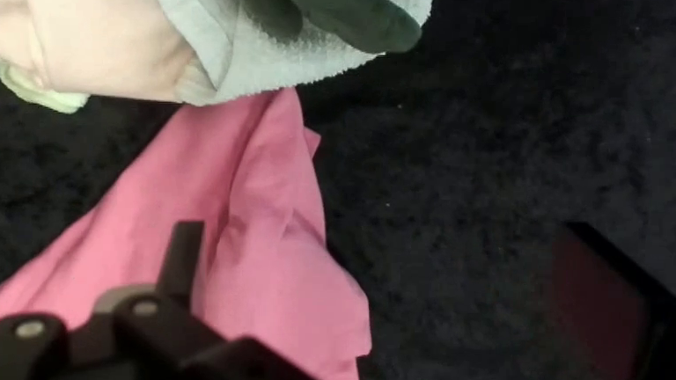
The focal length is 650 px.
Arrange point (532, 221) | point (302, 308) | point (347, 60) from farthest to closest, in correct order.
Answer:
1. point (532, 221)
2. point (302, 308)
3. point (347, 60)

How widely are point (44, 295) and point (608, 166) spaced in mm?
350

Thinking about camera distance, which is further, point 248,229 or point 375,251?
point 375,251

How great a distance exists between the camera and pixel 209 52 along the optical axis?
0.287 m

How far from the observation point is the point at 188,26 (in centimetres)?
27.8

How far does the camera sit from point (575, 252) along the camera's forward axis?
0.158 metres

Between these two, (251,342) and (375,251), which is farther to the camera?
(375,251)

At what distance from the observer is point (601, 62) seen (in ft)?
1.308

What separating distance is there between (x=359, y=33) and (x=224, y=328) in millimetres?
169

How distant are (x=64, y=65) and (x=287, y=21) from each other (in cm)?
10.2

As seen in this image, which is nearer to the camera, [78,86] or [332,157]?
[78,86]

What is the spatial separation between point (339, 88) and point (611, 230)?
0.201 metres

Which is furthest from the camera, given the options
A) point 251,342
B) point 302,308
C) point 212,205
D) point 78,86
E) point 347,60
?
point 302,308

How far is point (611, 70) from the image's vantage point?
0.402 m

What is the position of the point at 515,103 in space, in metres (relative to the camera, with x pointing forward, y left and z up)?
(0.398, -0.104, 0.052)

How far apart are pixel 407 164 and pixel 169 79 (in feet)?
0.522

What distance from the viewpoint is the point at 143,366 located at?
0.104 meters

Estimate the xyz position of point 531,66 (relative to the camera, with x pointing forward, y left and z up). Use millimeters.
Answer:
(392, -112, 73)

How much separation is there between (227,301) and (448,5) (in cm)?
20.5

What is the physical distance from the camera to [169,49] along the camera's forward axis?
11.53 inches

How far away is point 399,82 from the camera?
381 mm

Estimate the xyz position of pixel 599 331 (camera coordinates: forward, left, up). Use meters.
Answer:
(0.149, -0.055, -0.030)

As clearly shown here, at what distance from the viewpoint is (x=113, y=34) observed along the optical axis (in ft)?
0.899
